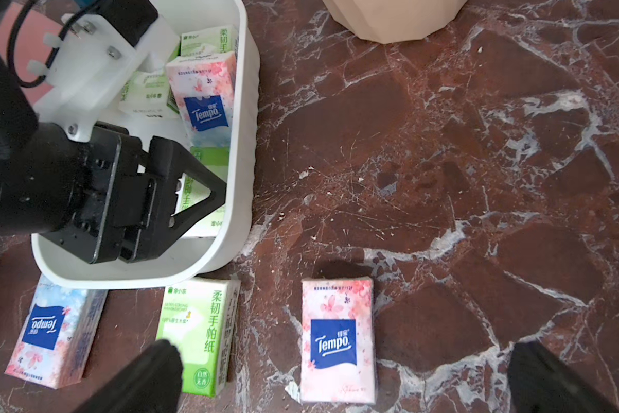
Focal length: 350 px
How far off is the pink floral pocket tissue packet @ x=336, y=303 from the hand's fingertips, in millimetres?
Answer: 164 mm
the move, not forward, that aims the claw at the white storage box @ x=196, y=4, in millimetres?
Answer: 144 mm left and 60 mm up
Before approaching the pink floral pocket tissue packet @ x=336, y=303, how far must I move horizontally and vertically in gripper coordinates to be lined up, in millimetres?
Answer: 7 mm left and 114 mm down
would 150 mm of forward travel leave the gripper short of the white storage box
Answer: yes
